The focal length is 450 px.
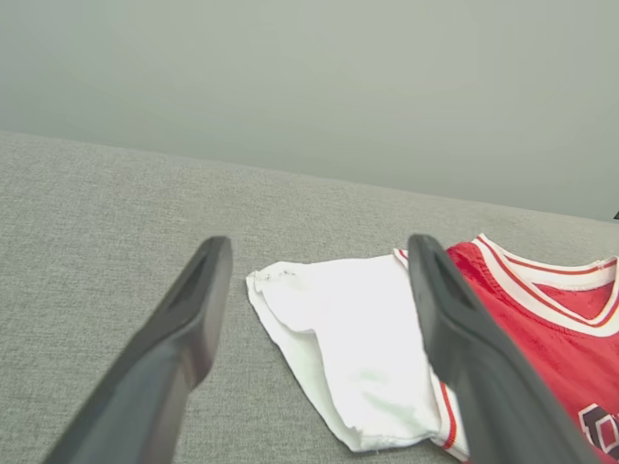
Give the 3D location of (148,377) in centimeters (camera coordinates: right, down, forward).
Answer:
(-2.5, 2.2, 6.8)

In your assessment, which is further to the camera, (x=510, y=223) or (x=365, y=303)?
(x=510, y=223)

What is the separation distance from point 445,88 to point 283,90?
0.239m

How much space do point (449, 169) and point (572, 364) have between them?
0.493m

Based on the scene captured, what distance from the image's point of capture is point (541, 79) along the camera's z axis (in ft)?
2.198

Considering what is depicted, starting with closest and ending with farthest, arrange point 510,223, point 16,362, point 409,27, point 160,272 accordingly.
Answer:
point 16,362, point 160,272, point 510,223, point 409,27

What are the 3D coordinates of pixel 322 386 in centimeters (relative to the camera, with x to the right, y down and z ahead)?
(0.7, 8.2, 23.8)

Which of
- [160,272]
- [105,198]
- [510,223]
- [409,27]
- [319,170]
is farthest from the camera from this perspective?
[319,170]

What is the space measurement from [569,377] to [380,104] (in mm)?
471

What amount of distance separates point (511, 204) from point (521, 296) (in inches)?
20.69

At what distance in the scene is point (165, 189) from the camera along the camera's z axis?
0.357 metres

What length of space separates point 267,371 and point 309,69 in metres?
0.484

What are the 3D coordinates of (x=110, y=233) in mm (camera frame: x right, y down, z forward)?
(-132, 1, 293)

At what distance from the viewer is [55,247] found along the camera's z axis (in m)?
0.268

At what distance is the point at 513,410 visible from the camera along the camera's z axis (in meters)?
0.066

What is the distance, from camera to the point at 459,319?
0.080 m

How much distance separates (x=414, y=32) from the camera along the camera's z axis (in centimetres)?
60.3

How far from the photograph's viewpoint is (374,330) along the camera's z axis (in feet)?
0.900

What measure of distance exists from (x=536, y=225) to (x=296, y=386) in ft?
1.284

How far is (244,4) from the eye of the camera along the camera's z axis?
55.5 centimetres

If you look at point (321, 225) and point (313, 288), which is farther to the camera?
point (321, 225)

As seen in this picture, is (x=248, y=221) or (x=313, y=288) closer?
(x=313, y=288)

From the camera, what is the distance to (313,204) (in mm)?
399
